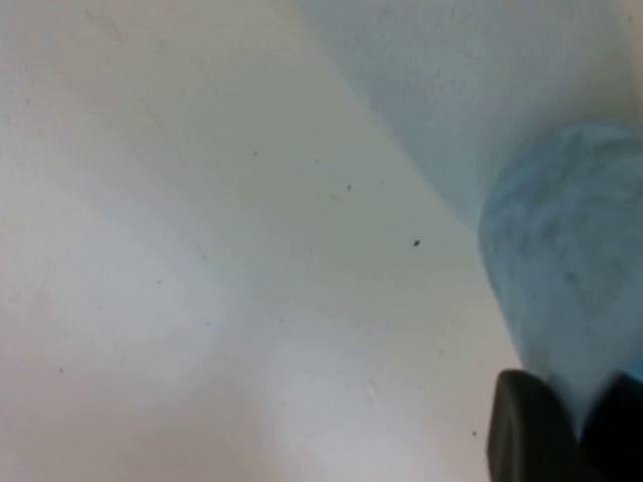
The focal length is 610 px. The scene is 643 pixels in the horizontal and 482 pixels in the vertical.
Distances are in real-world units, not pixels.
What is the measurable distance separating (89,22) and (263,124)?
53 millimetres

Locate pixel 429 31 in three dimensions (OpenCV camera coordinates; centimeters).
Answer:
(3.0, -6.0, 16.6)

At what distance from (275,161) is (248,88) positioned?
23mm

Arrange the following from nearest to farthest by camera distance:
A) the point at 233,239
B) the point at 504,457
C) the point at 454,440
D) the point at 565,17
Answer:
the point at 504,457 → the point at 565,17 → the point at 233,239 → the point at 454,440

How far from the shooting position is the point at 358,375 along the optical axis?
0.229m

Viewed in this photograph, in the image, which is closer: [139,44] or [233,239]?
[139,44]

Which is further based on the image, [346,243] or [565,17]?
[346,243]

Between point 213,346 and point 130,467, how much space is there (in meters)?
0.074

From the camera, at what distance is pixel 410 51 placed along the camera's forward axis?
169 mm

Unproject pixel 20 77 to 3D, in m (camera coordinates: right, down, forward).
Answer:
(-0.084, -0.050, 0.173)

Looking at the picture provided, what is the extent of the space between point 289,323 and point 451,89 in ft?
0.315

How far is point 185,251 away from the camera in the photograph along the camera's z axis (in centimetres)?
20.1

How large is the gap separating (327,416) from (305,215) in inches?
3.48

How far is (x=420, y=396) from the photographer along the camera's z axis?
234 mm

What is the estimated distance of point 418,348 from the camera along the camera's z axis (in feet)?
0.729

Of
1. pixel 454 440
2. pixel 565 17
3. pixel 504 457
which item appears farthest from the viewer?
pixel 454 440

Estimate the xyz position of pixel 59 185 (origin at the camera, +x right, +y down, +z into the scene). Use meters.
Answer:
(-0.080, -0.021, 0.190)

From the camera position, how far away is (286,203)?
7.57 inches

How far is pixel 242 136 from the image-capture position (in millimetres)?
181

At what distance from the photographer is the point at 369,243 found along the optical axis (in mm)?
200

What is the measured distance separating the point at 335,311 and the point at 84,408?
4.18 inches

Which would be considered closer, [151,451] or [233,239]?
[233,239]

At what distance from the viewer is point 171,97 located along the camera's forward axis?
17.6cm
